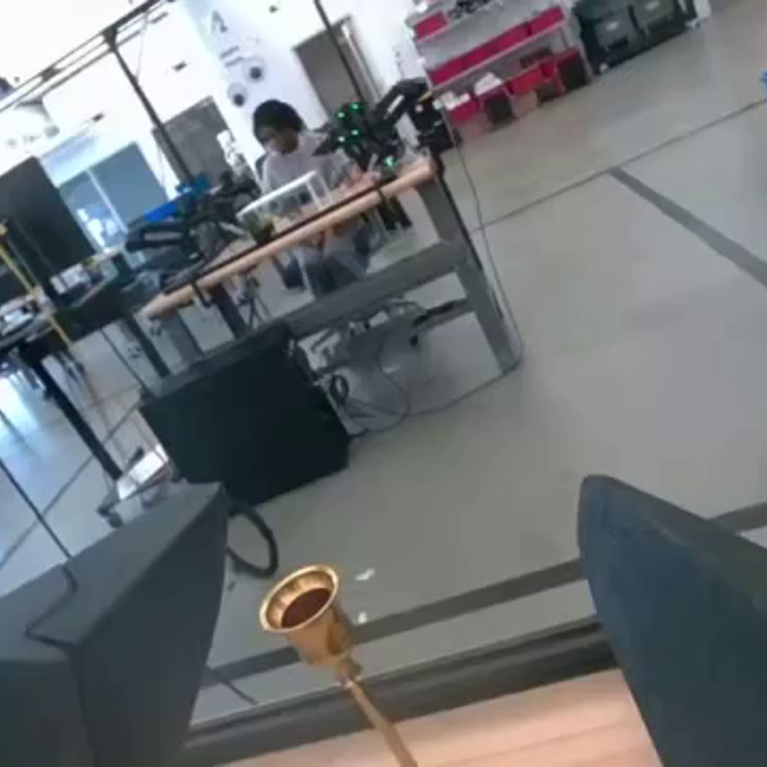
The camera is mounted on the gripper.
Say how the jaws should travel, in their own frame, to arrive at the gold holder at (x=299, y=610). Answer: 2.8 cm to the left; 11.7 cm down; 12.2 cm forward
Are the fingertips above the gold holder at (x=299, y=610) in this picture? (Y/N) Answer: Y
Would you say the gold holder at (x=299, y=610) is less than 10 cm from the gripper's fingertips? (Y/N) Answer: N
